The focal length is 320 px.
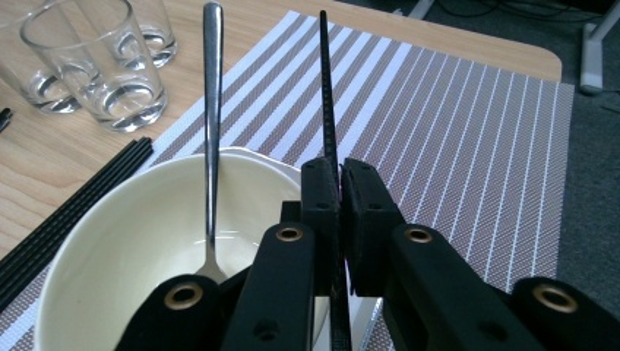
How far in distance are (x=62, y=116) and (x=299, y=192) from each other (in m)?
0.269

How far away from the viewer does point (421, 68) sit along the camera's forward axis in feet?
1.028

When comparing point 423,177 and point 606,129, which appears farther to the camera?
point 606,129

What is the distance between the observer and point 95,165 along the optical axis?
254 mm

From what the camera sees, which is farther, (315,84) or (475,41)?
(475,41)

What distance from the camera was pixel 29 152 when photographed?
263 millimetres

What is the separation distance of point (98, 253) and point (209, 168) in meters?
0.070

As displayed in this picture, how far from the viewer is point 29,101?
284 mm

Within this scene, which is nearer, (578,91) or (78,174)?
(78,174)

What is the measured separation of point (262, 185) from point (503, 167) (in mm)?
190

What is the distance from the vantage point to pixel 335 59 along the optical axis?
324mm

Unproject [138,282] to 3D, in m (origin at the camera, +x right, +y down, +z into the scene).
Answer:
(-0.097, 0.061, 0.179)

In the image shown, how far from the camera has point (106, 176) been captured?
24.4 cm

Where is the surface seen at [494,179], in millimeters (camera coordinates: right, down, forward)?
(139, 3, 237)

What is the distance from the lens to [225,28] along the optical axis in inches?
14.48

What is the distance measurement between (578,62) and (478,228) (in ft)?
5.133

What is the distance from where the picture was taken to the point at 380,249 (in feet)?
0.255

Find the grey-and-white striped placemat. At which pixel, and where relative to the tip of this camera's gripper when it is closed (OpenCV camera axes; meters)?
[468, 125], offset (0.127, -0.049, 0.156)

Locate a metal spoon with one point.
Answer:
(212, 110)

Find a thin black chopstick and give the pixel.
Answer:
[326,88]
